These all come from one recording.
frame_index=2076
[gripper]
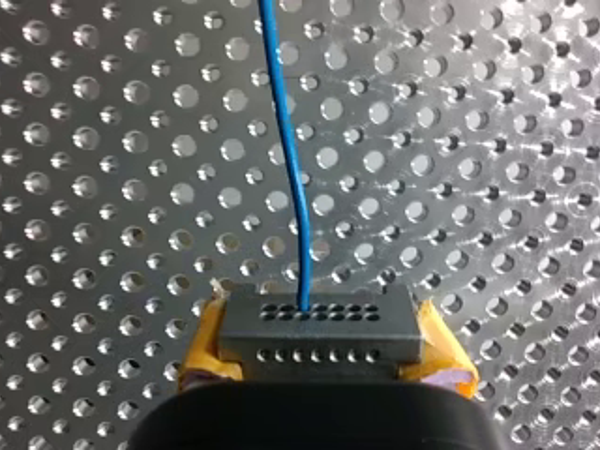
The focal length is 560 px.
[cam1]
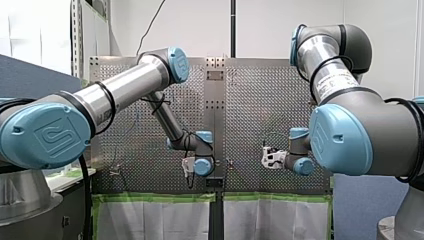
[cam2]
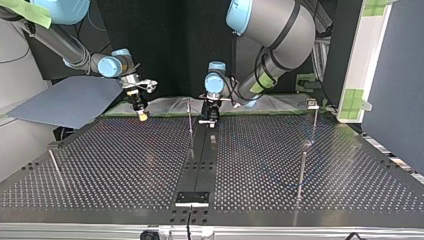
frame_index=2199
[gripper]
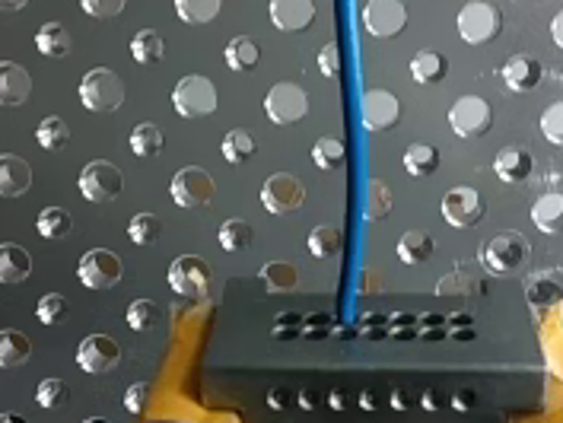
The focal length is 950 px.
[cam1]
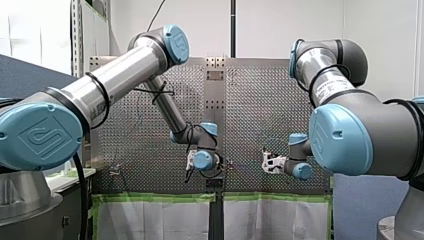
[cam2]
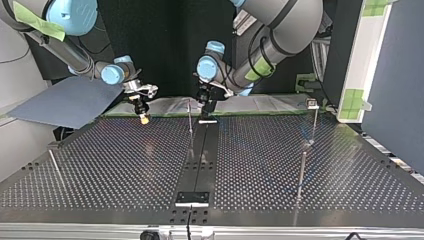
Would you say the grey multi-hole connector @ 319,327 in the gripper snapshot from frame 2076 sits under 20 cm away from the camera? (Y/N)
Y
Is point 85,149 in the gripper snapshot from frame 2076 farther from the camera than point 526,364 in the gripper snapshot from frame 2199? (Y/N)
Y
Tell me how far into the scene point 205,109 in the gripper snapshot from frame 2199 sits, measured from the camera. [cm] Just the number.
21.0
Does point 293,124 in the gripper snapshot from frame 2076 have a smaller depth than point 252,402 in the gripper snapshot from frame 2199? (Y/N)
N
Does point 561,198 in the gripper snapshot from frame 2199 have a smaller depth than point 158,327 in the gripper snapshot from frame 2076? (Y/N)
Y
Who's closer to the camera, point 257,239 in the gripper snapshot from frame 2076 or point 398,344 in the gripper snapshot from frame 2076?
point 398,344 in the gripper snapshot from frame 2076
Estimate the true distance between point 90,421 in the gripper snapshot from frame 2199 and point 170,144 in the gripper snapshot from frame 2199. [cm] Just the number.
6.8
